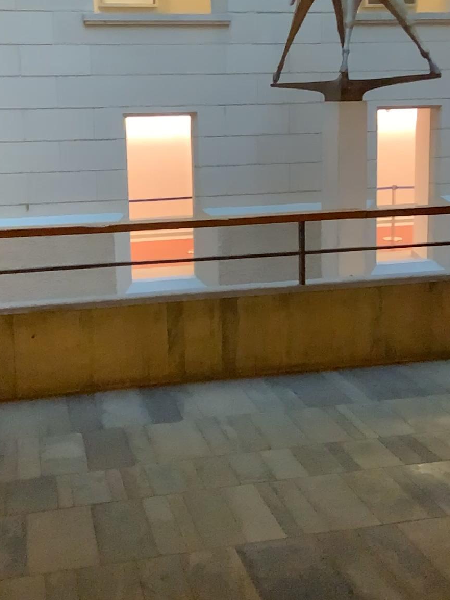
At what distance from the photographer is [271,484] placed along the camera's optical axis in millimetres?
3477

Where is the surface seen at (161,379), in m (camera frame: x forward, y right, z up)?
(4.76, -0.36, -0.45)

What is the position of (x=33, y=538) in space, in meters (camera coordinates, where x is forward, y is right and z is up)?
(3.06, -0.69, -0.86)

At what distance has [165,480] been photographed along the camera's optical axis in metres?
3.53

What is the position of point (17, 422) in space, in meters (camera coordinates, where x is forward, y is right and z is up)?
(4.20, -1.04, -0.61)

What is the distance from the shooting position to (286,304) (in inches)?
193

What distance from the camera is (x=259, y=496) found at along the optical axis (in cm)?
338

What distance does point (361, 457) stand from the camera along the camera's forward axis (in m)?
3.72

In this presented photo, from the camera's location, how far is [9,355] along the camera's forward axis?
452 centimetres

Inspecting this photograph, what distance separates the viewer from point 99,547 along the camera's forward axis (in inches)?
118

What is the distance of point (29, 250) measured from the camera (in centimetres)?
457

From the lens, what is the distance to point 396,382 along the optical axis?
15.5ft
